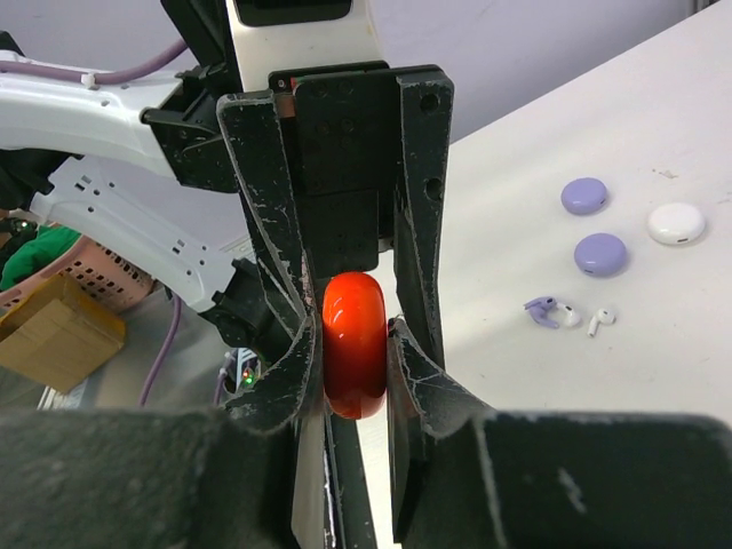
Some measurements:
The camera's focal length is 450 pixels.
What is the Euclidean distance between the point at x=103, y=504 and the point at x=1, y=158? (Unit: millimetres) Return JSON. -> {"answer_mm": 461}
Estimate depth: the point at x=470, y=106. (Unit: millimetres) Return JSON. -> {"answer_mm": 750}
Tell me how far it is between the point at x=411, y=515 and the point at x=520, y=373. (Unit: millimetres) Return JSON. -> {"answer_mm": 402}
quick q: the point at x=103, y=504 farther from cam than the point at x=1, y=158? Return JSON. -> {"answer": false}
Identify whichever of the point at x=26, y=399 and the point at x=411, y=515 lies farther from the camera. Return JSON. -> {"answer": "point at x=26, y=399"}
